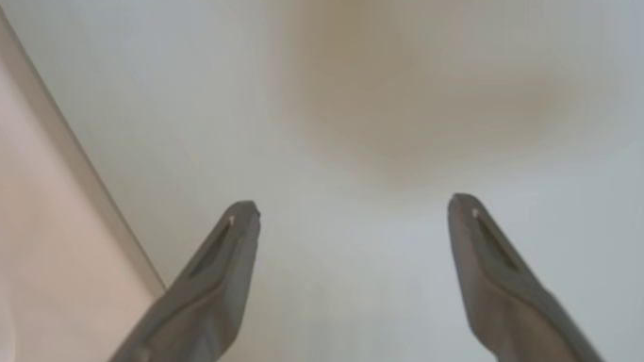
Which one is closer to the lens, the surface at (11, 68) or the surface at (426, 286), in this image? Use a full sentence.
Of the two, the surface at (11, 68) and the surface at (426, 286), the one nearest the camera is the surface at (11, 68).

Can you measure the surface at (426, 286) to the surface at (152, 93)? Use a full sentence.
The distance separating the surface at (426, 286) and the surface at (152, 93) is roughly 169 millimeters.

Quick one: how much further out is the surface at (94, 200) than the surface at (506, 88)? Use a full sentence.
The distance from the camera to the surface at (94, 200) exceeds that to the surface at (506, 88) by 45 millimeters.

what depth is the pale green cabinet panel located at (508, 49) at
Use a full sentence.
The camera sees the pale green cabinet panel located at (508, 49) at a depth of 173 millimeters.

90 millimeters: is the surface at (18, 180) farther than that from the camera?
Yes.

